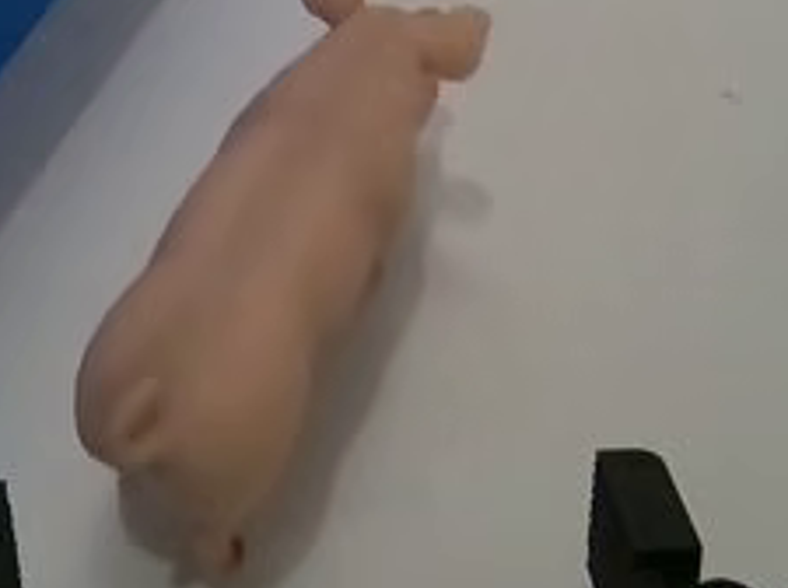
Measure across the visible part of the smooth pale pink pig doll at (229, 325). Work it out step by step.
Physical span ≈ 8.8 cm
Endpoints: (140, 523), (376, 0)
Apparent span = √((376 - 140)² + (523 - 0)²) = 574 px
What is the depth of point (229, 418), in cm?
17.4
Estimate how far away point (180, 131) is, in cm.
25.0
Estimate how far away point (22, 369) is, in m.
0.224
